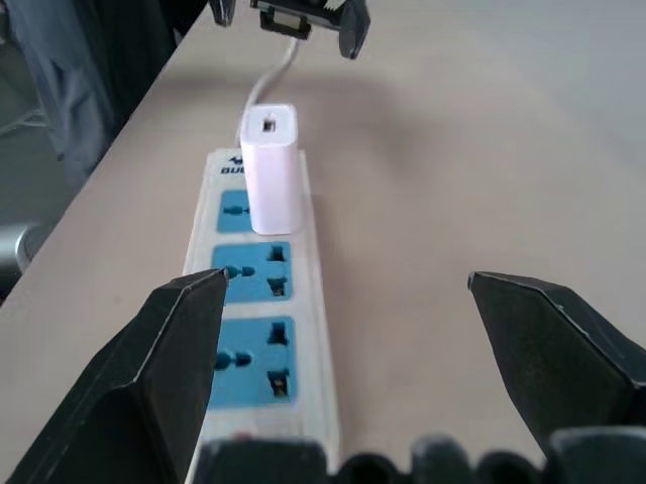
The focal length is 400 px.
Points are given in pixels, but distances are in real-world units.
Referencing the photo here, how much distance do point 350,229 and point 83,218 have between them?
0.537ft

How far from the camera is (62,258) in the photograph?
8.57 inches

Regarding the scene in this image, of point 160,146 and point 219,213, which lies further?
point 160,146

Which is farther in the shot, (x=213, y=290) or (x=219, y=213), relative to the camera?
(x=219, y=213)

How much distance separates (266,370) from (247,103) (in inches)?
10.76

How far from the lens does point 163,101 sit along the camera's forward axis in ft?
1.176

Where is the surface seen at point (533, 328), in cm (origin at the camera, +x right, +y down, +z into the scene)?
(4.2, 1.7, 7.7)

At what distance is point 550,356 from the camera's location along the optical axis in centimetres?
7.2

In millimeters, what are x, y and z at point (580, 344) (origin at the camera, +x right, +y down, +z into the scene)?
(43, 17, 65)

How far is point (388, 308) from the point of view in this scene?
193 mm

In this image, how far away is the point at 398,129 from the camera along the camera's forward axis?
32.5 cm

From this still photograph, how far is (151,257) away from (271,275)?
0.087 meters

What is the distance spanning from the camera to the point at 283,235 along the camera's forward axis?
0.189 m

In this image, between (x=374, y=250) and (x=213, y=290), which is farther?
(x=374, y=250)

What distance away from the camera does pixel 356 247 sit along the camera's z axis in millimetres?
222

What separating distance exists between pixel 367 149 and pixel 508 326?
0.754 feet

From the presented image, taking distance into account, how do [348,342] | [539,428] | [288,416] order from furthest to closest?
[348,342] > [288,416] > [539,428]

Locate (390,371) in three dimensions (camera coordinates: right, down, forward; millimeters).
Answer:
(30, 55, 168)

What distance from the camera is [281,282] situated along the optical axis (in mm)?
171

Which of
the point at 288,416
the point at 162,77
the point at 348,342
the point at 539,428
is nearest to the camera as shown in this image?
the point at 539,428

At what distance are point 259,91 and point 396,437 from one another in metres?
0.317

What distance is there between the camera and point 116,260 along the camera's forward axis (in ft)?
0.715

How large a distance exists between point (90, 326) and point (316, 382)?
0.382 feet
